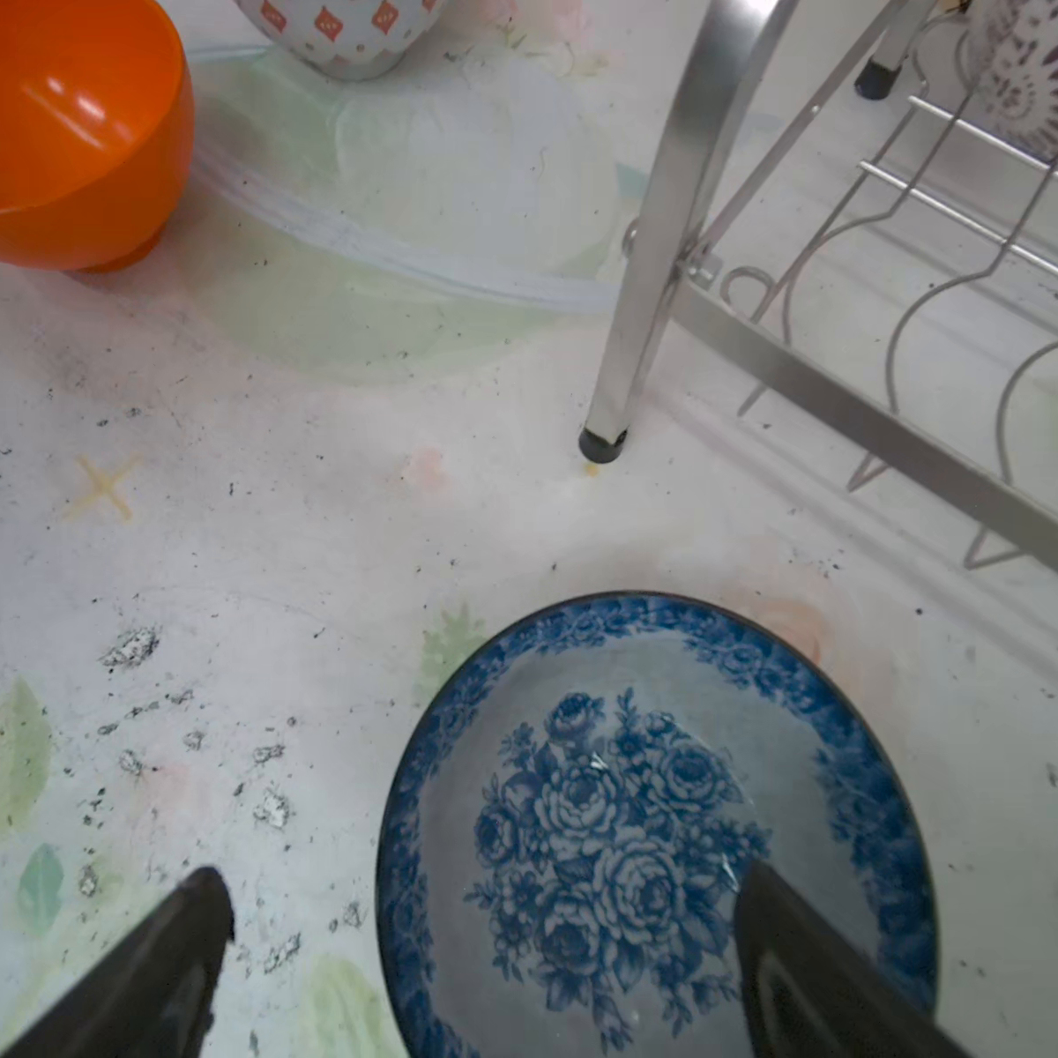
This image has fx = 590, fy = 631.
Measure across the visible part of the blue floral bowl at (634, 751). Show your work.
Real size ≈ 12.0 cm
Edge pixels: (383, 827), (914, 821)
Size in pixels = √((914 - 383)² + (827 - 821)²) = 531 px
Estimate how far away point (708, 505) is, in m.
0.215
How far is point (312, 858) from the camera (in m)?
0.180
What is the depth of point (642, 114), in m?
0.275
